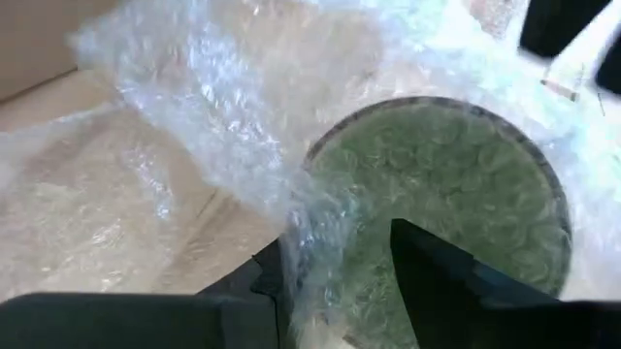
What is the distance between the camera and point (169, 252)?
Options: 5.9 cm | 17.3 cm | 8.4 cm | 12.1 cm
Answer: 17.3 cm
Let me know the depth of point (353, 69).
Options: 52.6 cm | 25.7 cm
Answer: 25.7 cm
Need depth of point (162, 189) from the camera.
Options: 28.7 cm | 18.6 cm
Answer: 18.6 cm
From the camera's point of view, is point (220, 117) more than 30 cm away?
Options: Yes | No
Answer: No
